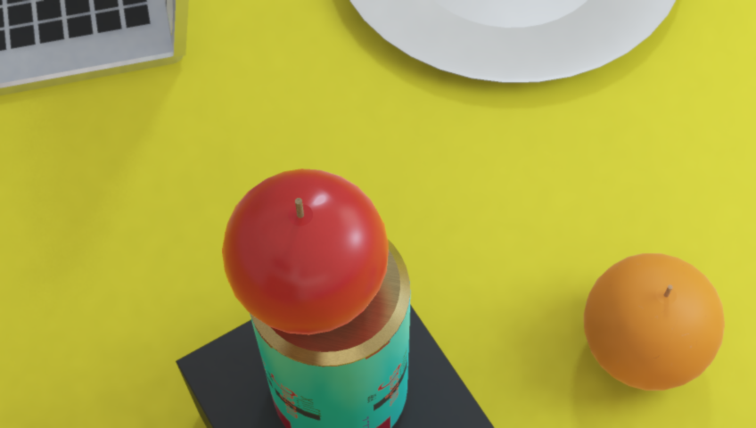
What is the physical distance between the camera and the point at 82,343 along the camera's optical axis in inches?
26.61

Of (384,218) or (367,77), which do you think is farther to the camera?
(367,77)

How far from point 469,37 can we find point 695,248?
200 millimetres

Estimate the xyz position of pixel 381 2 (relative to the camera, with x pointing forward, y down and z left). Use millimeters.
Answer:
(777, -142, -2)

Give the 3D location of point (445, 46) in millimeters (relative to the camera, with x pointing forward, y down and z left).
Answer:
(759, -109, -44)

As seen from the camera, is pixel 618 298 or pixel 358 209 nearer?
pixel 358 209

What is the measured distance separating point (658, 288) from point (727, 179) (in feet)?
0.475

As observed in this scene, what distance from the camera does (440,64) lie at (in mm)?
750

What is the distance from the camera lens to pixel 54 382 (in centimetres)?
66.5

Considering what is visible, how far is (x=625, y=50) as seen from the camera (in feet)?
2.472

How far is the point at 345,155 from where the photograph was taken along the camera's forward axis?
73.5cm

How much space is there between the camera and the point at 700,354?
61.1 cm

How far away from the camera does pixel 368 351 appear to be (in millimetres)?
455

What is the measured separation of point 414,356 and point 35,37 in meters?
0.360

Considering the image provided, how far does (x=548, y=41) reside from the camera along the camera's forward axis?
2.504 ft

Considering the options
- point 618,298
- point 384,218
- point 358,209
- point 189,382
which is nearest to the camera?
point 358,209

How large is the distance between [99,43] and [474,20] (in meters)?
0.249

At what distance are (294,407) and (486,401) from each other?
0.575 feet

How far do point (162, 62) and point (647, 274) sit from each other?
1.136 ft

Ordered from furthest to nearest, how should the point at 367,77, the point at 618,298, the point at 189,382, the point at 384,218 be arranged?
the point at 367,77
the point at 384,218
the point at 618,298
the point at 189,382

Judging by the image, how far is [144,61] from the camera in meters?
0.760

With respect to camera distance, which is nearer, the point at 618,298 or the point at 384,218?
the point at 618,298

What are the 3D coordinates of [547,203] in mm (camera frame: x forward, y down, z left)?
(717, -6, -105)
